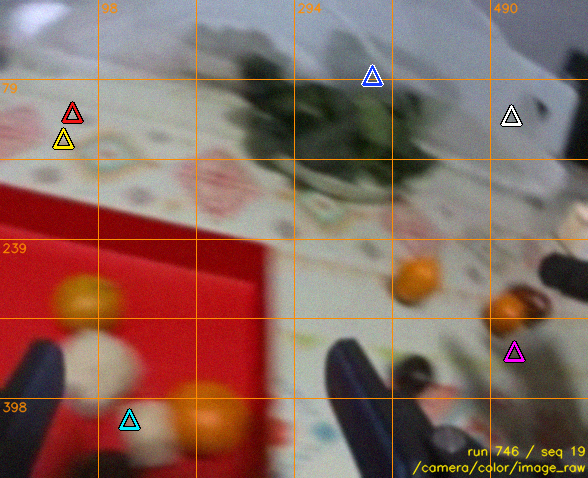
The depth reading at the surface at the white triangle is 55.7 cm.
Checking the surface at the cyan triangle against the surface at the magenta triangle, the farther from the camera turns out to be the surface at the magenta triangle.
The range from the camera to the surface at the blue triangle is 48.8 cm.
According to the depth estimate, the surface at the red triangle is 37.3 cm from the camera.
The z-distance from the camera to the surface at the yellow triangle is 33.9 cm.
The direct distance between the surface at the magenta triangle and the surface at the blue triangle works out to 31.9 cm.
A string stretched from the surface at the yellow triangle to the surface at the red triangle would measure 4.8 cm.
